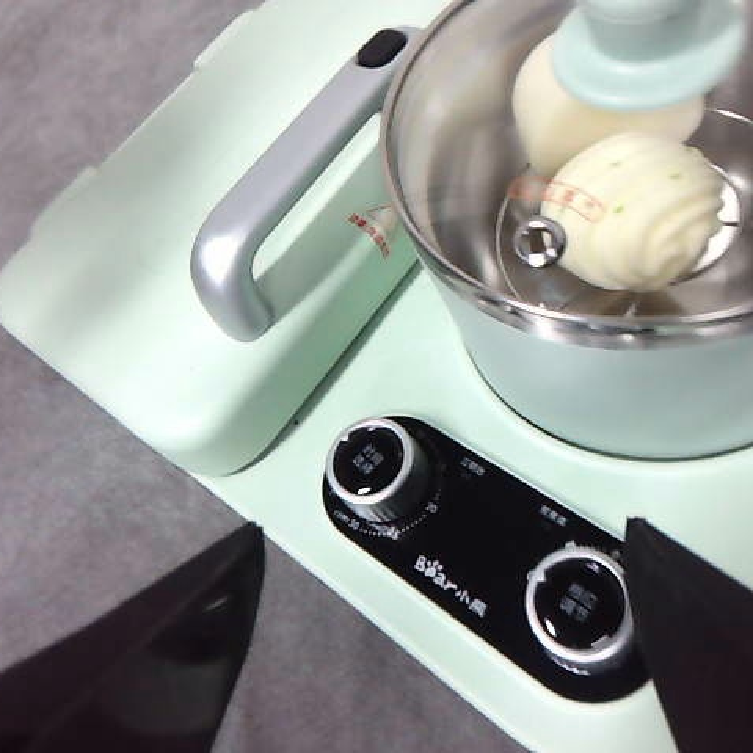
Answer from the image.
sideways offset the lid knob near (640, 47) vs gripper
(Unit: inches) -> right by 1.9 in
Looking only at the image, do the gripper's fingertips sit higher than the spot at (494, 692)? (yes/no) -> yes
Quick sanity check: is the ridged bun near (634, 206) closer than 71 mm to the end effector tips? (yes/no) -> no
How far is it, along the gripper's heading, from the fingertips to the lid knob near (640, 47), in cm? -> 8.9 cm
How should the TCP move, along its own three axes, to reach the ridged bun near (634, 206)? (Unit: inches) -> right by 2.3 in, up by 1.6 in, forward by 4.6 in
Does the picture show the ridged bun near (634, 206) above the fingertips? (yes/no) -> yes
